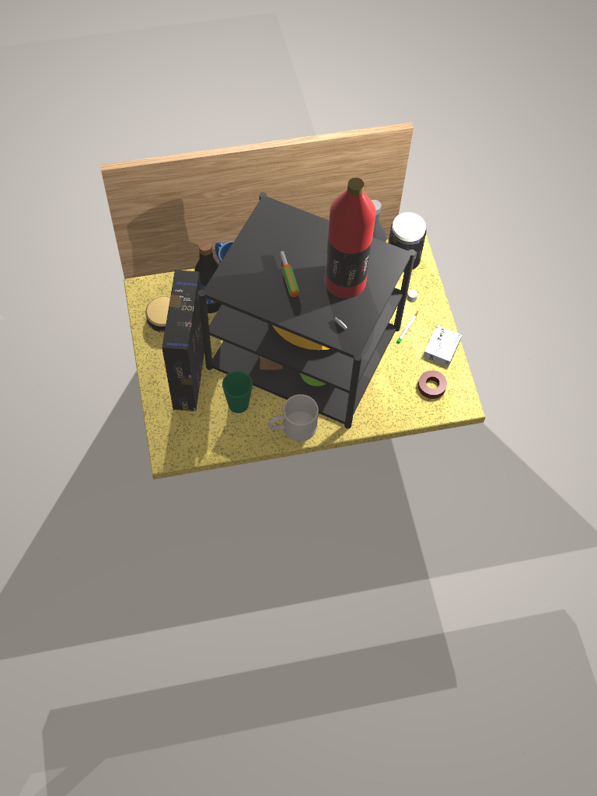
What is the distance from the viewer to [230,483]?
3.16 m

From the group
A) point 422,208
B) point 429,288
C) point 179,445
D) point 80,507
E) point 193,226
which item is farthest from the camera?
point 422,208

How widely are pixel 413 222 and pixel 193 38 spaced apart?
2020mm

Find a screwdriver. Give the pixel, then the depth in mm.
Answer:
[289,277], 2145 mm

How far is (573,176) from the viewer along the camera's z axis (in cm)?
377.9

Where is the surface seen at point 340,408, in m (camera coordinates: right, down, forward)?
(0.095, 0.024, 2.357)

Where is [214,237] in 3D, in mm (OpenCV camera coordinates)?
(-233, -444, 2838)

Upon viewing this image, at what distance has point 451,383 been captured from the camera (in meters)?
2.41

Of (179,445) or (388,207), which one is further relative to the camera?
(388,207)

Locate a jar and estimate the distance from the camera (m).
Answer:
[409,234], 2.442 m

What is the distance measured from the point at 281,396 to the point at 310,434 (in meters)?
0.12

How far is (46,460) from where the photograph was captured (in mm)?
3184

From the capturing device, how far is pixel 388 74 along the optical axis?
400.2 centimetres

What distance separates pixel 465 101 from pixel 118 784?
2723mm

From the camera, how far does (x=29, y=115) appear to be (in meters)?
3.86

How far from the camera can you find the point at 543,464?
3.22 m

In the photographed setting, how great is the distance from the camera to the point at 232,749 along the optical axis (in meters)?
2.79

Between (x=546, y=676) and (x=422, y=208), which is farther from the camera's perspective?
(x=422, y=208)

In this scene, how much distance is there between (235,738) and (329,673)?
1.039 ft
